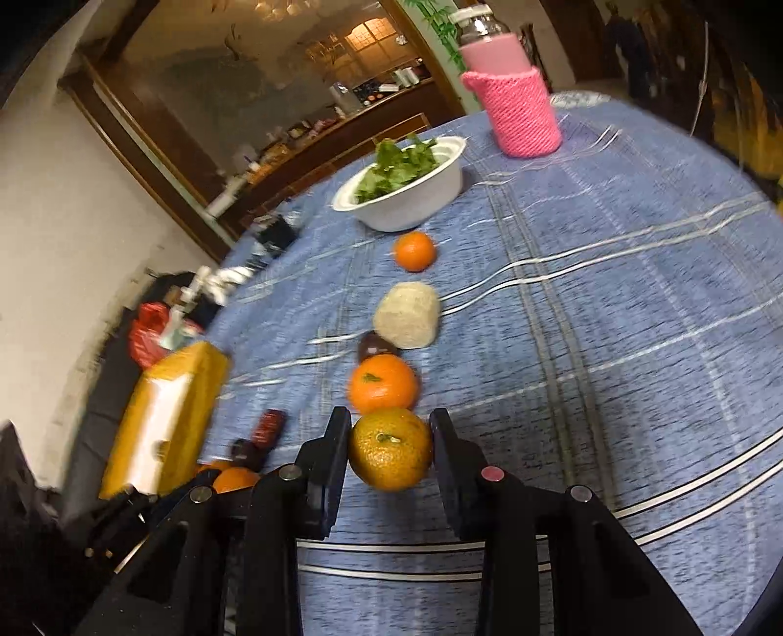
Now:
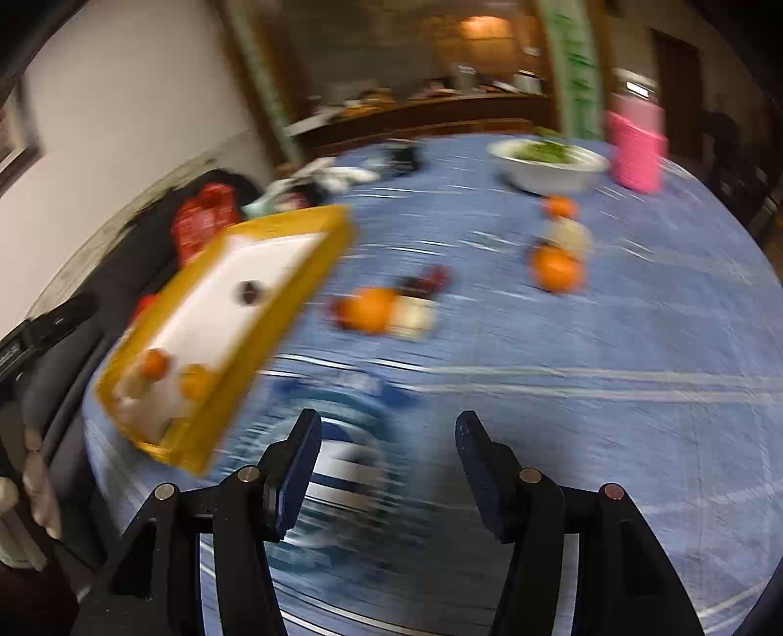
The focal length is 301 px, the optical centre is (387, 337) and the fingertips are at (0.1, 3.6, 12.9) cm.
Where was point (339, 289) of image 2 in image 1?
[214, 442]
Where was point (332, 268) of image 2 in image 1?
[213, 413]
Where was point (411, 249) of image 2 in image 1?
[260, 382]
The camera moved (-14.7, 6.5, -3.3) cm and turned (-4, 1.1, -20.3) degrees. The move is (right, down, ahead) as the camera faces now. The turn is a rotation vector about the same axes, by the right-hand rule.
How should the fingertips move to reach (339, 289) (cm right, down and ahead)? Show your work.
Match in image 1: (214, 442)
Lens distortion: too large to triangulate
Depth ≈ 27.3 cm
Right of the camera = (x - centre x) * depth / focal length = (339 - 387) * 27.3 / 301 = -4.4 cm
Down from the camera = (y - centre y) * depth / focal length = (289 - 337) * 27.3 / 301 = -4.4 cm
From the fingertips = (right, down, depth) - fingertips = (-4.4, -4.4, 27.3) - (0.1, 3.6, 12.9) = (-4.5, -8.0, 14.4) cm
Would the fingertips close on that exact spot? no
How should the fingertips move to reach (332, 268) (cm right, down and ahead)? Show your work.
Match in image 1: (213, 413)
Lens distortion: too large to triangulate
Depth ≈ 29.8 cm
Right of the camera ≈ -5.6 cm
Down from the camera ≈ -7.0 cm
From the fingertips = (right, down, depth) - fingertips = (-5.6, -7.0, 29.8) - (0.1, 3.6, 12.9) = (-5.7, -10.6, 16.9) cm
Would the fingertips close on that exact spot? no
